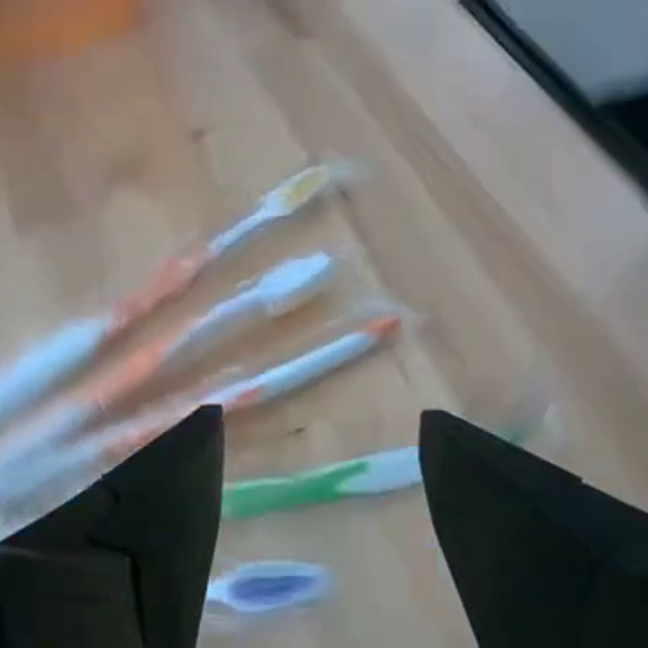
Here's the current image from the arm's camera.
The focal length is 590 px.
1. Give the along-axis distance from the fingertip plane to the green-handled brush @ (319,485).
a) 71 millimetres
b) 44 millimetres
a) 71 millimetres
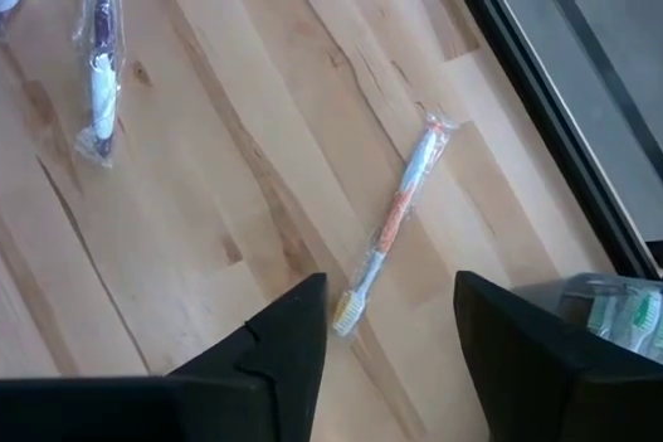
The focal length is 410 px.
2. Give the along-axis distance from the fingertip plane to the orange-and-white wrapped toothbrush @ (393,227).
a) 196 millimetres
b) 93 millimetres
a) 196 millimetres
